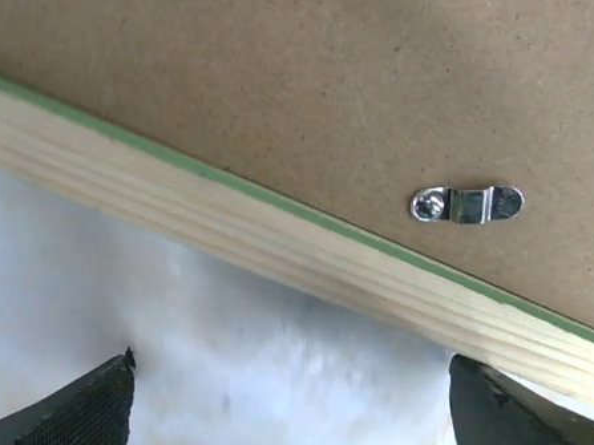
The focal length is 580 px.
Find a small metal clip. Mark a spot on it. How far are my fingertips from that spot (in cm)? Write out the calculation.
Where the fingertips would meet: at (292, 370), depth ~ 14.9 cm
Small metal clip: at (441, 203), depth ~ 13.4 cm
Ahead = object depth - fingertip depth = 13.4 - 14.9 = -1.5 cm
Right of the fingertips ~ 3.5 cm
Down from the fingertips ~ -4.1 cm
Distance = sqrt(ahead**2 + right**2 + down**2) = sqrt((-1.5)**2 + 3.5**2 + (-4.1)**2) = 5.6 cm
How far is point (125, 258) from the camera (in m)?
0.14
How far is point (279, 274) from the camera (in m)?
0.14
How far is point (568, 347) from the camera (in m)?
0.15
